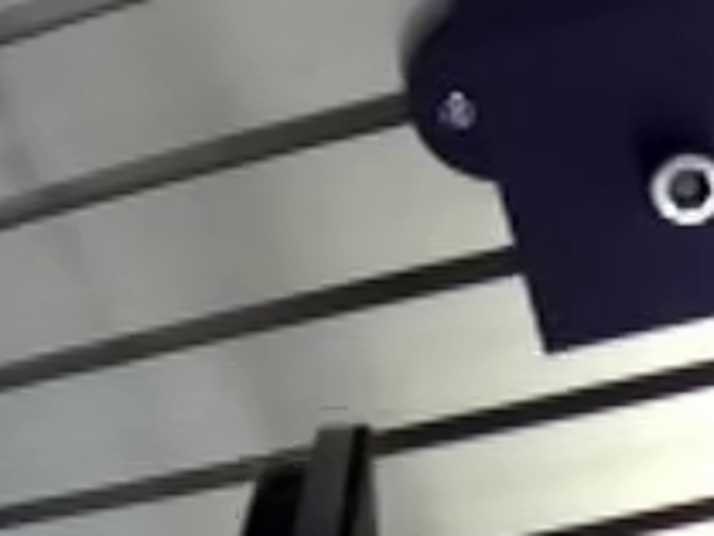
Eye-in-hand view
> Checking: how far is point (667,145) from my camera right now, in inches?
Roughly 10 in from the viewpoint.
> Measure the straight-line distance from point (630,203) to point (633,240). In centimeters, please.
Best guess: 1 cm.
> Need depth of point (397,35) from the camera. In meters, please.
Point (397,35) sits about 0.32 m away.
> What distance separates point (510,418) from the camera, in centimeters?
Its depth is about 38 cm.
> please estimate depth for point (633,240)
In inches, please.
Point (633,240) sits about 10 in away.
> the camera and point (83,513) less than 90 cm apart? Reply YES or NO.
YES
